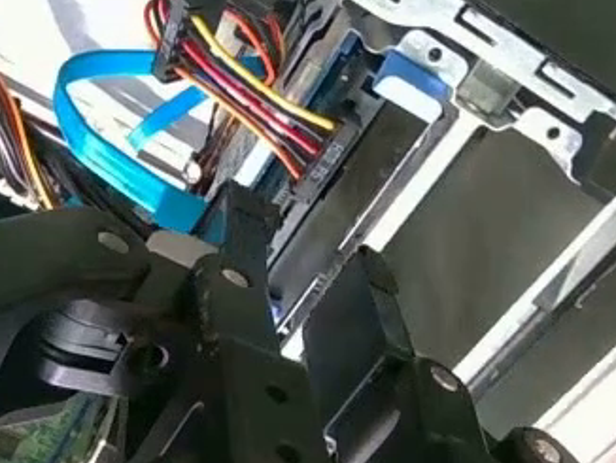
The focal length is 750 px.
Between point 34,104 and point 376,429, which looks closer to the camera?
point 376,429

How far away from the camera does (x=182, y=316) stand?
11.2 cm

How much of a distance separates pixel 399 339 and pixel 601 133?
3.28 inches

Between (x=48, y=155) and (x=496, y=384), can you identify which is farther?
(x=48, y=155)

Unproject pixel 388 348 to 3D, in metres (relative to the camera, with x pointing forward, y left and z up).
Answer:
(0.128, -0.014, -0.020)

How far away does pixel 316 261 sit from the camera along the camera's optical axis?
8.34 inches

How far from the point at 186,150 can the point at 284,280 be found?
15.7 centimetres

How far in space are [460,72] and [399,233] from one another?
18.8cm

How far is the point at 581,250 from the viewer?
0.19 metres

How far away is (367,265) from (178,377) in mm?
58

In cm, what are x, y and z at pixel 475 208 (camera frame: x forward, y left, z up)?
(30.2, -6.5, 0.8)

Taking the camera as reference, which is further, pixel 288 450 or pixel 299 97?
pixel 299 97

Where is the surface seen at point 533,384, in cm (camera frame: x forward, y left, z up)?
(20.5, -6.1, -4.2)

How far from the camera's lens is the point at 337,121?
7.35 inches

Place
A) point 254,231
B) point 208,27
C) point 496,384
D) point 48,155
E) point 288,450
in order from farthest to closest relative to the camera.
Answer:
1. point 48,155
2. point 496,384
3. point 208,27
4. point 254,231
5. point 288,450

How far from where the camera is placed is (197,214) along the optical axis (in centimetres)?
17.0

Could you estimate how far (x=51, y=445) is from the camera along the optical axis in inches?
16.41

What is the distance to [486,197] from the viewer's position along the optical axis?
0.969 feet

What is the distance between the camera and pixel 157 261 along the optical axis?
11.5cm

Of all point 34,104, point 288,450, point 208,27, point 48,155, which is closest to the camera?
point 288,450

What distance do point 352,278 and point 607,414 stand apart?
34.0 centimetres

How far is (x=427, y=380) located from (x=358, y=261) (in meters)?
0.04

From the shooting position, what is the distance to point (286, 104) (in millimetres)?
187
